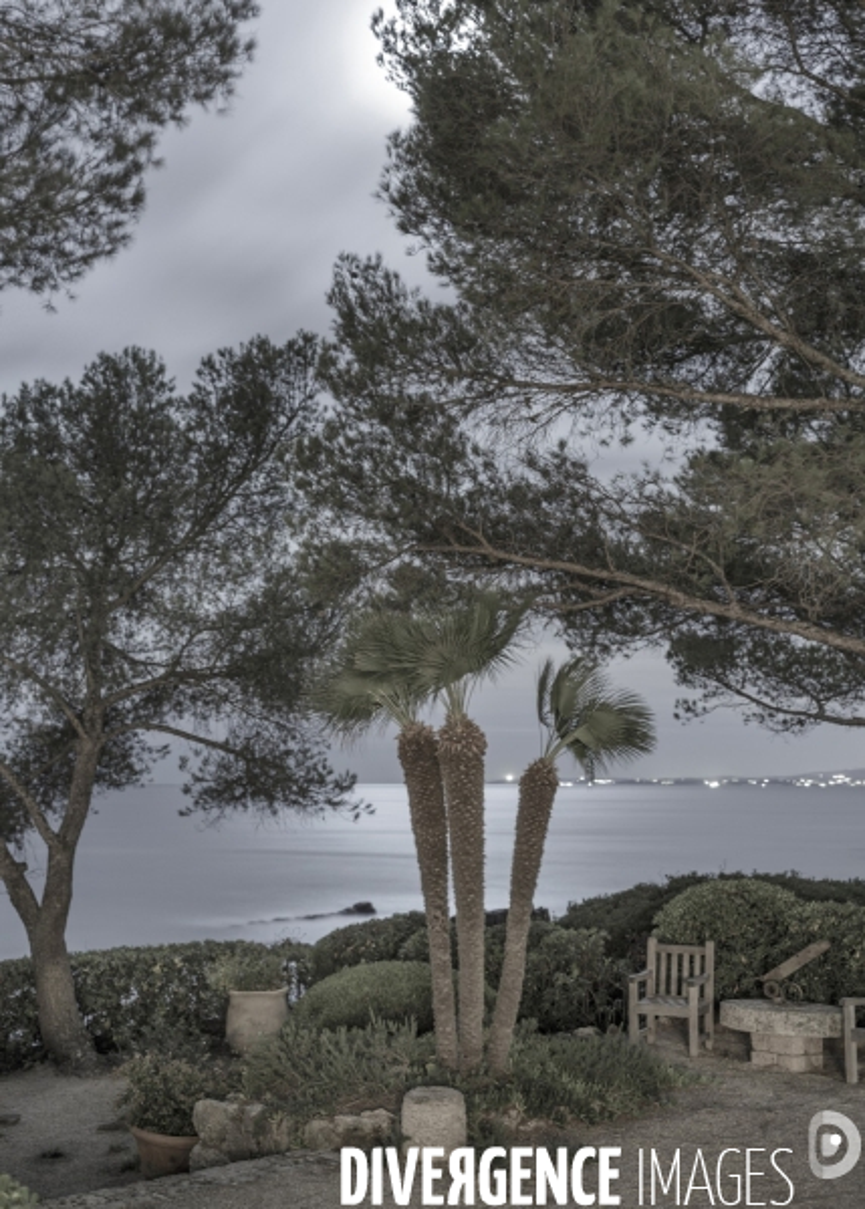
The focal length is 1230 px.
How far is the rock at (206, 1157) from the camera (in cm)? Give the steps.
Opposite edges: (189, 1159), (229, 1159)
True size: about 21.2 cm
Apparent size = 229 - 189 = 40 px
Distance from the camera = focal length * true size / apparent size = 1230 * 21.2 / 40 = 651.9 cm
